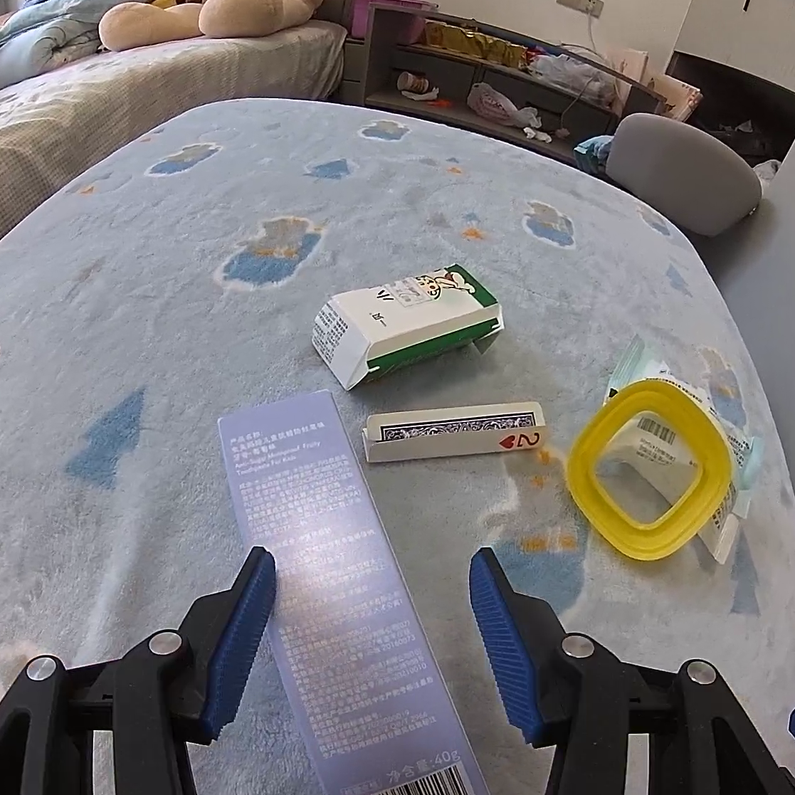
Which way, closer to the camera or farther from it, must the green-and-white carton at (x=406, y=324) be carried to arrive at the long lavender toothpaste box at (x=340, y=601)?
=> Closer.
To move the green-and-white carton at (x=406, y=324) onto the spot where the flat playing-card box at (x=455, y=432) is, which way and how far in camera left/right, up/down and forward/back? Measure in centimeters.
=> Right by 2.0cm; down by 4.9cm; back by 0.8cm.
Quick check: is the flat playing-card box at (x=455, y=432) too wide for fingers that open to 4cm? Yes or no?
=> No.
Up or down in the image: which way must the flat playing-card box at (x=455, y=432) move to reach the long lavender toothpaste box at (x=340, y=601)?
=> Down.
